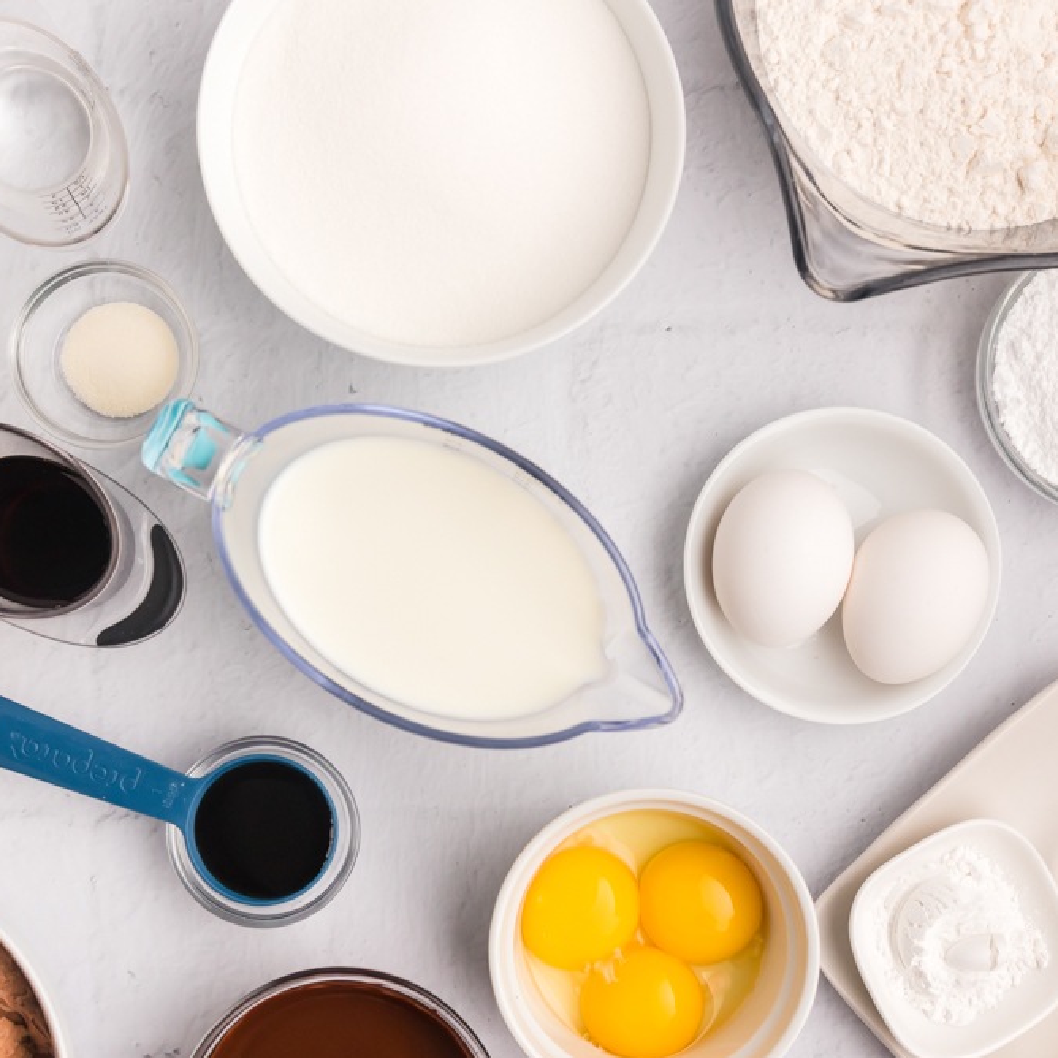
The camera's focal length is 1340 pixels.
Check whether the width of the white bowl with two eggs seen at (868, 498) is under 8 in. Return JSON. Answer: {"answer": true}
wondering how long the clear plastic pitcher of milk seen at (422, 574) is
(in inches) Roughly is fine. Return JSON. Answer: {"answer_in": 7}
Measure the width of the clear plastic pitcher of milk seen at (422, 574) from the image. (in inches) Roughly is fine. Return JSON. Answer: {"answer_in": 3}
